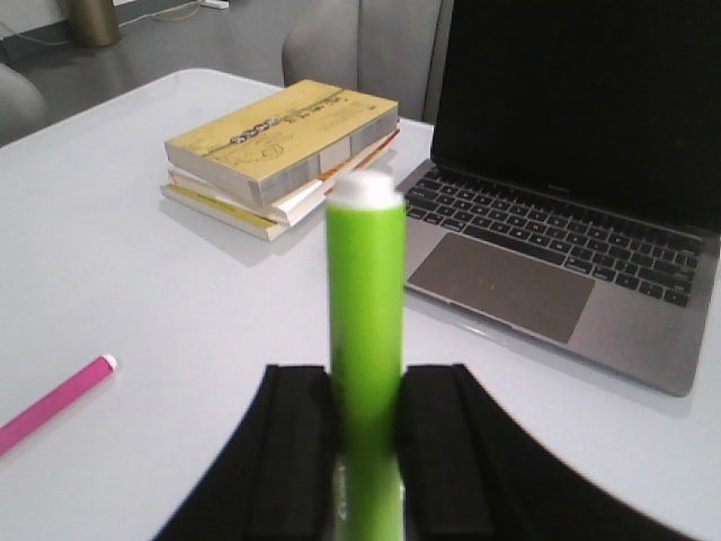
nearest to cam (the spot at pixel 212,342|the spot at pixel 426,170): The spot at pixel 212,342.
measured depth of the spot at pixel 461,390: 0.102m.
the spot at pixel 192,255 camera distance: 0.525m.
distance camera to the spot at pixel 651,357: 0.409m.
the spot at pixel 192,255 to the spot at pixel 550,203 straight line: 0.358m.
